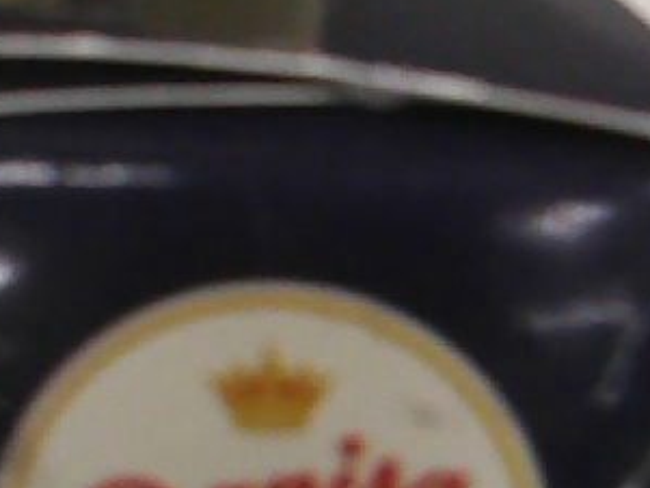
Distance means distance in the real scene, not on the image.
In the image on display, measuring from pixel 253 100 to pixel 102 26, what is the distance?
0.041 feet

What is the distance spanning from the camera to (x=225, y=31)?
0.218 feet

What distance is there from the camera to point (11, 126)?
0.060 meters

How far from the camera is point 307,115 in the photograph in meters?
0.060

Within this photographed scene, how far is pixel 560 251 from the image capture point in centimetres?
5.9

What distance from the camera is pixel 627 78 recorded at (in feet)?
0.218

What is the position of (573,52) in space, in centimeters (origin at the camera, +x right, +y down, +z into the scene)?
(1.6, -1.2, 6.9)

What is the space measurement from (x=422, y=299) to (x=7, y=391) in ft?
0.078

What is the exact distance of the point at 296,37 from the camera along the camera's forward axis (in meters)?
0.066

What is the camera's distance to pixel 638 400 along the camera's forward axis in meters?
0.062

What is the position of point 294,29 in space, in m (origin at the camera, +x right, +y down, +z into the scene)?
(-0.002, -0.014, 0.067)

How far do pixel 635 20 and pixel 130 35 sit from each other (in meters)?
0.036

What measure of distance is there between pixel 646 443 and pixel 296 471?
0.066ft

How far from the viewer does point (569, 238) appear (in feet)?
0.194

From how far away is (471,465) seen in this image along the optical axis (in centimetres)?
6.6

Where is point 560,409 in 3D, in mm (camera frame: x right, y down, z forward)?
(13, 9, 62)

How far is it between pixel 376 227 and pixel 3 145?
0.071 ft
